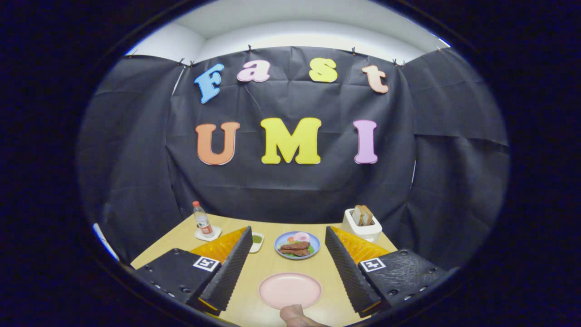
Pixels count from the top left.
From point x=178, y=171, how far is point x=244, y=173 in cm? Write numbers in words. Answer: Fifty-five centimetres
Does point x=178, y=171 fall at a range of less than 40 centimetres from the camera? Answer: No
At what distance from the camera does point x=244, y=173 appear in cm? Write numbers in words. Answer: Eighty-three centimetres
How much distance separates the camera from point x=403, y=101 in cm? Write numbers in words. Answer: Seventy-two centimetres
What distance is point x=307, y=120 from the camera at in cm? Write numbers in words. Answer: Seventy-nine centimetres
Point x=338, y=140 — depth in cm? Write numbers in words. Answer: Eighty-one centimetres
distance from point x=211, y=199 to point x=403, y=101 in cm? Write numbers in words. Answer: One hundred fifty-six centimetres
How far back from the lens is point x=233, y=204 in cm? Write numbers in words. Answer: Eighty-six centimetres
